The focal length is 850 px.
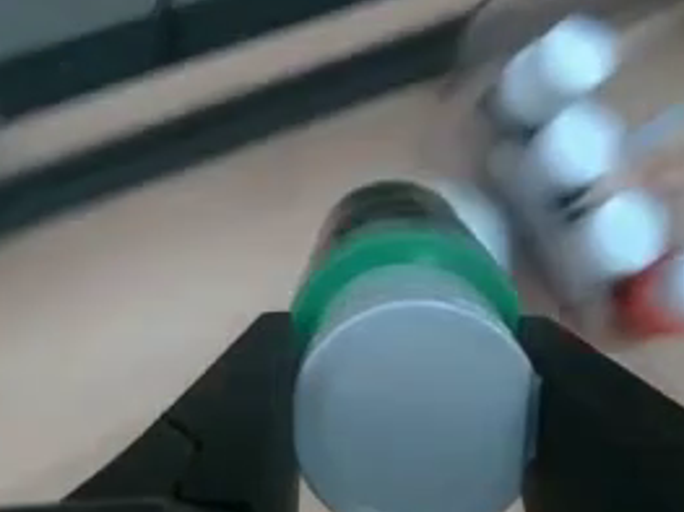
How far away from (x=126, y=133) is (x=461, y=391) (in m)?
0.294

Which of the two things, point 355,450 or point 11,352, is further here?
point 11,352

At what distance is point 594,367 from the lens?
0.091 m

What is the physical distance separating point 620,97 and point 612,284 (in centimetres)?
15.1

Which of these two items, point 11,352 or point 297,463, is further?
point 11,352

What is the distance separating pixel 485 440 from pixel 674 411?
2.0 centimetres

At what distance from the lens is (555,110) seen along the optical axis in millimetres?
303

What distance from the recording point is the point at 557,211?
301 mm

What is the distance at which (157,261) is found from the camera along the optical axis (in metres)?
0.361

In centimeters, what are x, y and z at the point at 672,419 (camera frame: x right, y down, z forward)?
(3.0, 1.5, 7.8)

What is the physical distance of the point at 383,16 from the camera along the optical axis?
0.389m

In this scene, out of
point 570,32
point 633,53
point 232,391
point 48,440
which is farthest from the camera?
point 633,53

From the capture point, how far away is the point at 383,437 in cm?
9.1

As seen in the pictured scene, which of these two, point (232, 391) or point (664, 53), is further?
point (664, 53)

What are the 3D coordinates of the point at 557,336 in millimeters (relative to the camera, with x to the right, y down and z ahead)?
(26, 9, 101)

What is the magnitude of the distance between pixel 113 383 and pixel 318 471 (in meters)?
0.272

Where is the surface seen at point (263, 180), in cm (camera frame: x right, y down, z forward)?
(-3.4, -3.4, 37.6)

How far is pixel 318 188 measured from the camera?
1.244ft

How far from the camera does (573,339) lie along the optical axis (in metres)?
0.099

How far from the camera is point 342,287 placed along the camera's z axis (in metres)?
0.104

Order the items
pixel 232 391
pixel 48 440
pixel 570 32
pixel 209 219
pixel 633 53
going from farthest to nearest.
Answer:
pixel 633 53, pixel 209 219, pixel 48 440, pixel 570 32, pixel 232 391

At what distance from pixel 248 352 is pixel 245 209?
28.3 cm
